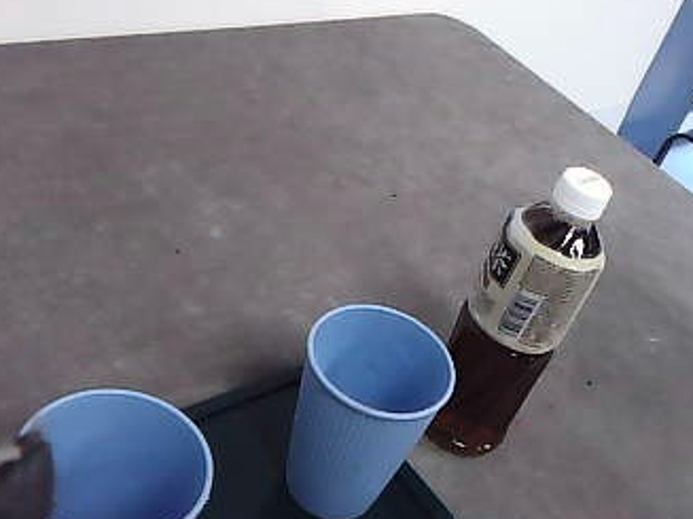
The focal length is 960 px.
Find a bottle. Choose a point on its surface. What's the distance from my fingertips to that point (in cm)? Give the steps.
Where the fingertips would meet: pixel (419, 454), depth ~ 12.3 cm
Bottle: pixel (545, 263), depth ~ 55.3 cm
Forward = object depth - fingertip depth = 55.3 - 12.3 = 43.0 cm
Right of the fingertips ~ 7.6 cm
Down from the fingertips ~ -0.7 cm
Straight-line distance = sqrt(forward**2 + right**2 + down**2) = sqrt(43.0**2 + 7.6**2 + (-0.7)**2) = 43.7 cm
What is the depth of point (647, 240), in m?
0.97
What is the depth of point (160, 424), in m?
0.45
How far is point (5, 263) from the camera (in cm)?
64.6
